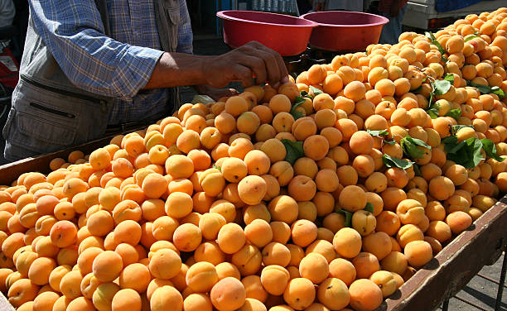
the apricot near <165, 264> depth from viewpoint (centimetres): 91.7
greater camera distance (pixel <302, 109>, pixel <277, 252>): pixel <302, 109>
the vest pocket near <52, 119> ↔ the apricot near <165, 264> distance (centimetres): 55.5
